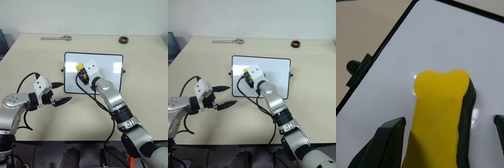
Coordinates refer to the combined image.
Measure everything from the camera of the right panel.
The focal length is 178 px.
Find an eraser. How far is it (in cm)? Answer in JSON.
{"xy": [438, 148], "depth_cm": 9.6}
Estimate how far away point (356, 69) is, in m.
0.154
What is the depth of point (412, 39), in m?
0.151
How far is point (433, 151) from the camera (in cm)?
9.6
